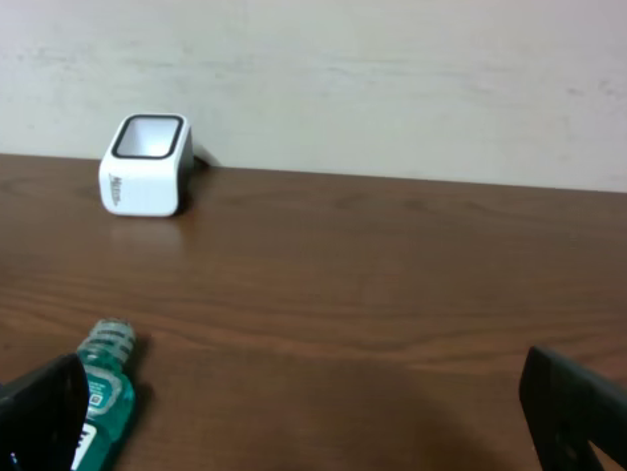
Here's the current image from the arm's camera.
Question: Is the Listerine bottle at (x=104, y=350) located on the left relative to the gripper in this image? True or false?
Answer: true

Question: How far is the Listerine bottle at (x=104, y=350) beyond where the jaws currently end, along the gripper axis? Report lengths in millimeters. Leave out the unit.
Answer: 151

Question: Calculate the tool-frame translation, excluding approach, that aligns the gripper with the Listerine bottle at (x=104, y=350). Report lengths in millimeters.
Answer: 126 to the left / 115 down

